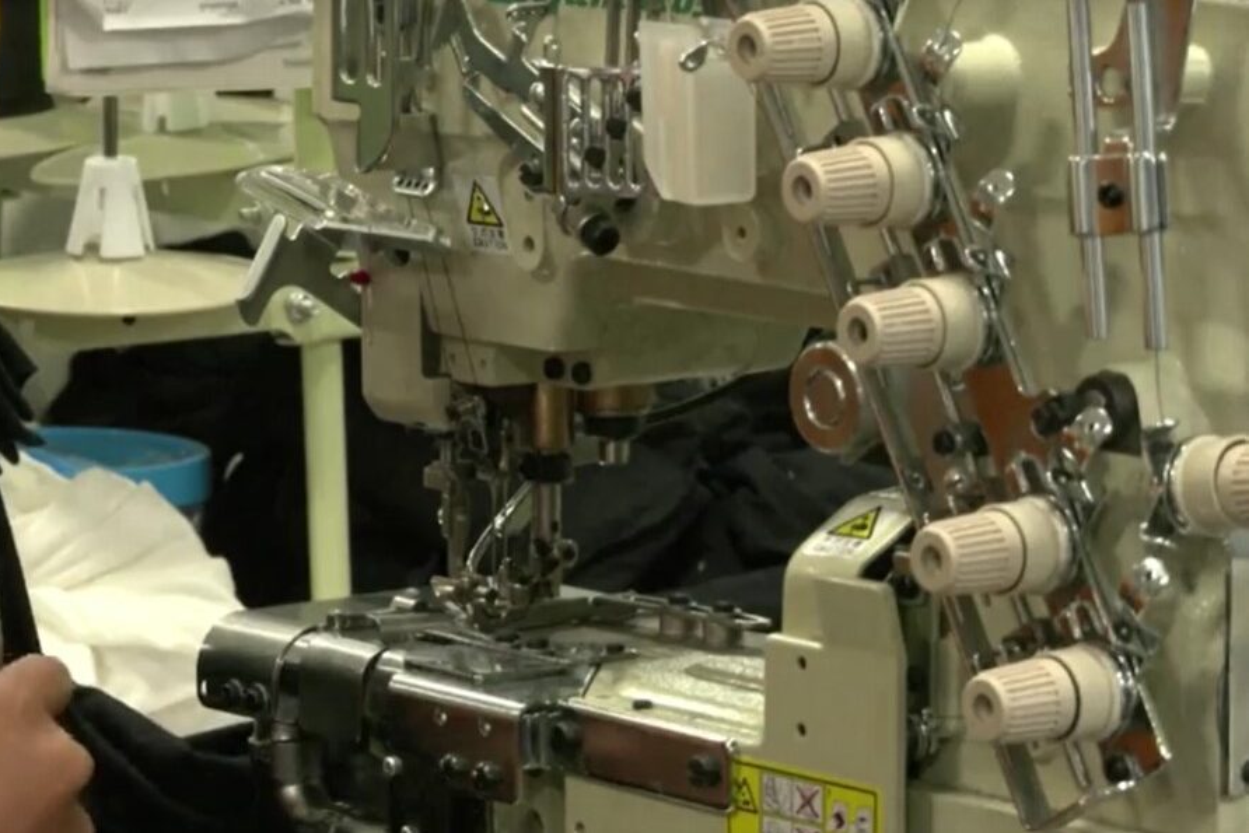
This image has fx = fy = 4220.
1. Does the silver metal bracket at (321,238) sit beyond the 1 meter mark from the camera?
yes
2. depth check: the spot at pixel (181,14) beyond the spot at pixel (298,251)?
yes
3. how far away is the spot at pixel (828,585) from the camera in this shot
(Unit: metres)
2.16 meters
